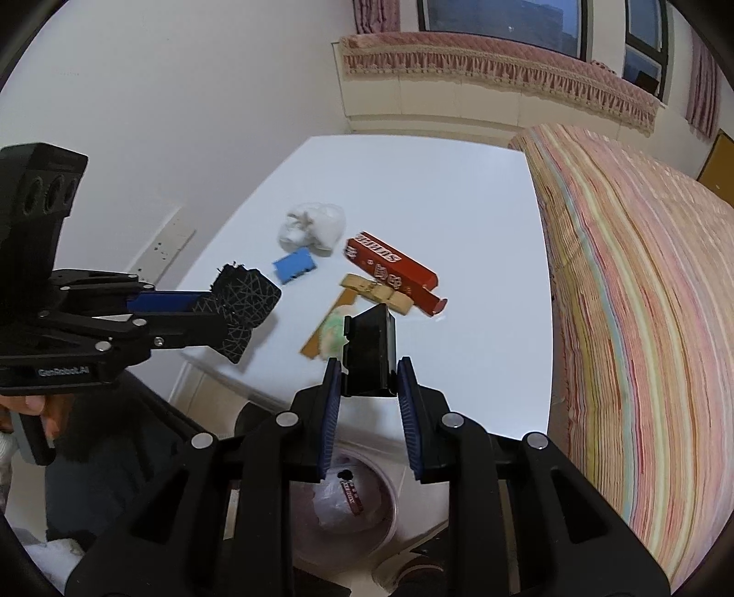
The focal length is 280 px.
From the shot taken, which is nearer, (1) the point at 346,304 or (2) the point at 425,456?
(2) the point at 425,456

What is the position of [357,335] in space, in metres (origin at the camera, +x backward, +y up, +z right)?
(-0.130, -0.017, -0.005)

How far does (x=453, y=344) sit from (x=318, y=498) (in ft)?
1.729

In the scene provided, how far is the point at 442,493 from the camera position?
19.18 inches

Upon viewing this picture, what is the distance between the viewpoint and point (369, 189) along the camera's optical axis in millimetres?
296

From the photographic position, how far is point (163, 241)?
0.546m

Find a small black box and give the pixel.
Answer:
(372, 354)

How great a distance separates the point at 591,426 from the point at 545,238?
36.8cm

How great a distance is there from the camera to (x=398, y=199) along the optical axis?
278 mm

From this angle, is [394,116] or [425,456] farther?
[394,116]

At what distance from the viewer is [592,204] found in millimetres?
393

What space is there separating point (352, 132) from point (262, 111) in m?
0.893

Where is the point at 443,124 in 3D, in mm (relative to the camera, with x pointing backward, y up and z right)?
(-1381, 1005, 443)

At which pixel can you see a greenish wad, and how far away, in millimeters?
[335,335], 181 millimeters

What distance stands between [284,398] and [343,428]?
1.73 inches

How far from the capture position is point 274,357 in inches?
7.59

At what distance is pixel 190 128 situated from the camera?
1.747 ft

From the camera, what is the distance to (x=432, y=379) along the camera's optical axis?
17.0 centimetres

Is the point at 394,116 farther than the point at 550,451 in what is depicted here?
Yes
